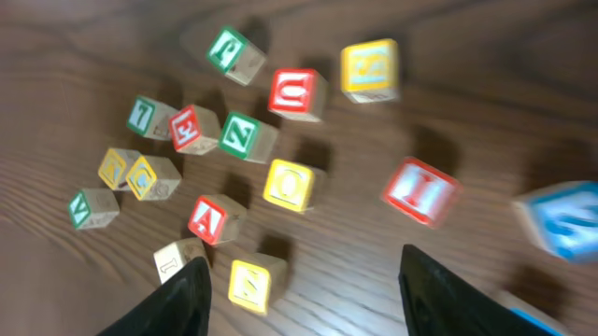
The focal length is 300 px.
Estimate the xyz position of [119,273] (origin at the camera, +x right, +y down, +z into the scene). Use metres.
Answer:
(-0.182, 0.110, 0.309)

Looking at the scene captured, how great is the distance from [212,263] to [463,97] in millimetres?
231

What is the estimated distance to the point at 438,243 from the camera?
19.1cm

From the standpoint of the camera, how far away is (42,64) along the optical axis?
403 millimetres

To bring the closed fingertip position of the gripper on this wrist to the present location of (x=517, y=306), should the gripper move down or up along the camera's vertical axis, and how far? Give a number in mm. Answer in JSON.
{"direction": "down", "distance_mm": 36}

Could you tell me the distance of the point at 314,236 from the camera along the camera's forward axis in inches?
8.86

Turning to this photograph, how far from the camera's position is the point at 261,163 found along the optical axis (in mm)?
249

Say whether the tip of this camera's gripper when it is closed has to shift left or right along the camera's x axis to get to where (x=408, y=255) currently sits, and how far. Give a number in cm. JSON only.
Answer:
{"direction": "right", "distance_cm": 3.2}

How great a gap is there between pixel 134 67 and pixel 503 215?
1.175 feet

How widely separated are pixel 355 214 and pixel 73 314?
341 millimetres

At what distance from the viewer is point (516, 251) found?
0.570 ft

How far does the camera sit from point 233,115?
22.7 centimetres

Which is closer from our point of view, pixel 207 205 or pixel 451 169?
pixel 451 169

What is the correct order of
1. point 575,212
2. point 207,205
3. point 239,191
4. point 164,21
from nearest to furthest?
point 575,212 → point 207,205 → point 239,191 → point 164,21

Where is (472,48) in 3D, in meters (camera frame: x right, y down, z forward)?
(0.112, -0.075, 0.191)

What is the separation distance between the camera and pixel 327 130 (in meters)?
0.23

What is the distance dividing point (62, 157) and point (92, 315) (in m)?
0.19

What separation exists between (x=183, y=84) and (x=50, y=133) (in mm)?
226

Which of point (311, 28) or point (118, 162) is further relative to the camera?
point (118, 162)

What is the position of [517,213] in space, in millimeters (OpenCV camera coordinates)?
(129, 27, 175)

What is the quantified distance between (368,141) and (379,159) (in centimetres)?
1.5

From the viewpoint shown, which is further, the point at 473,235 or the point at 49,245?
the point at 49,245

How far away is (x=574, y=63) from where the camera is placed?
17.0cm

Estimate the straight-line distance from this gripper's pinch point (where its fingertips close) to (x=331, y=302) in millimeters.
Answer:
139

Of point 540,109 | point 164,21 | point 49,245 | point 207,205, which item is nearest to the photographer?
point 540,109

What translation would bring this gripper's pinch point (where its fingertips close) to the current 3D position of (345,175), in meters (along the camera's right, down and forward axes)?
(0.036, -0.028, 0.124)

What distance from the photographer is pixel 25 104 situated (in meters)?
0.41
